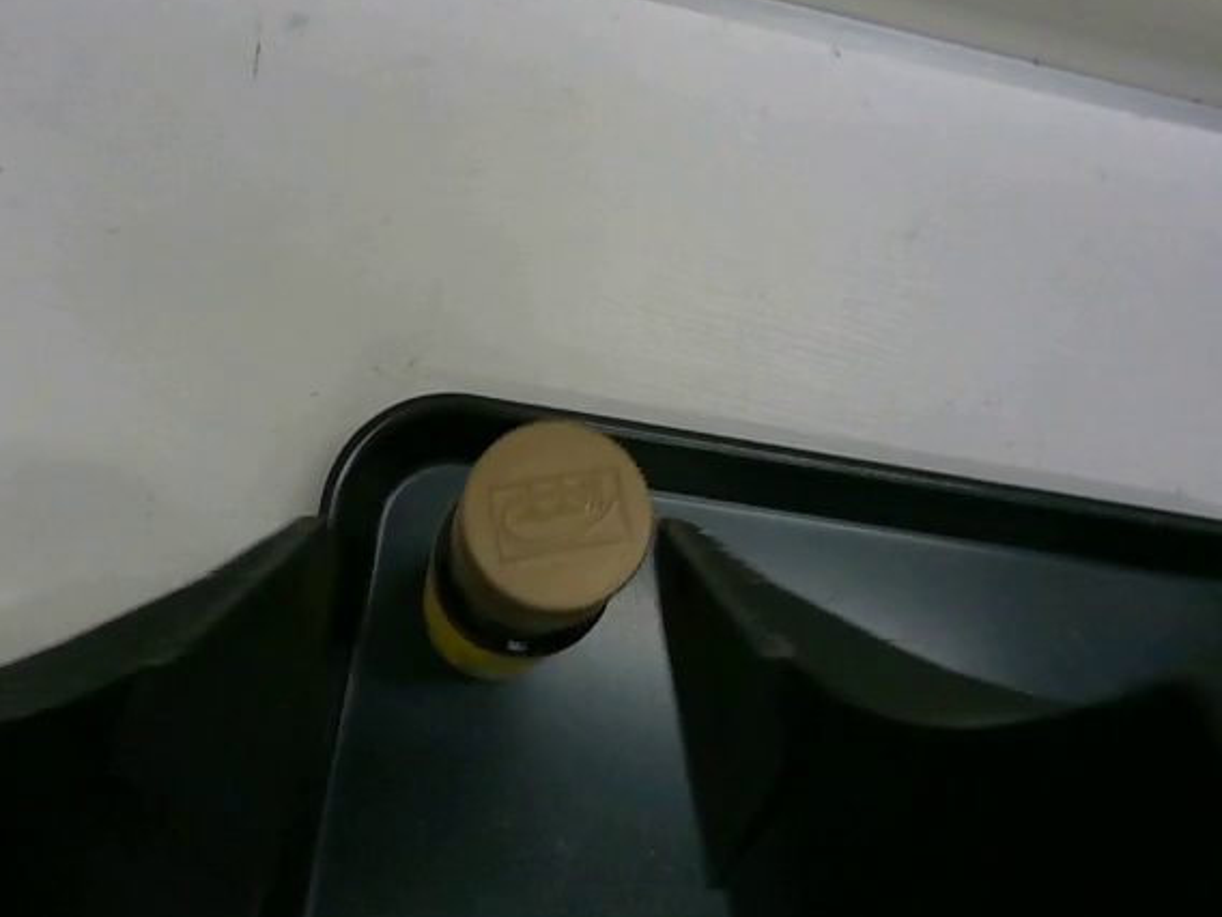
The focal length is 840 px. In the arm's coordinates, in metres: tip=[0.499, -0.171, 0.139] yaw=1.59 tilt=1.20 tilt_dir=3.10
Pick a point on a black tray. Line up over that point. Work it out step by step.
Black tray: at (487, 814)
Spot straight below the gripper: (491, 538)
Gap right in the picture ≈ 0.012 m
Gap up in the picture ≈ -0.058 m
Picture right, in the arm's axes = (cos(yaw), sin(yaw)) = (cos(1.59), sin(1.59)) = (-0.019, 1.000)
Picture up, in the arm's axes = (-sin(yaw), cos(yaw)) = (-1.000, -0.019)
Move = gap right × picture right + gap up × picture up = 0.012 × (-0.019, 1.000) + (-0.058) × (-1.000, -0.019) = (0.058, 0.013) m
Target = tip + move = (0.499, -0.171) + (0.058, 0.013) = (0.557, -0.158) m
Length of the move = √(0.058² + 0.013²) = 0.059 m
Lined up before the move (within 0.02 m)? 0.059 ≥ 0.02, so no
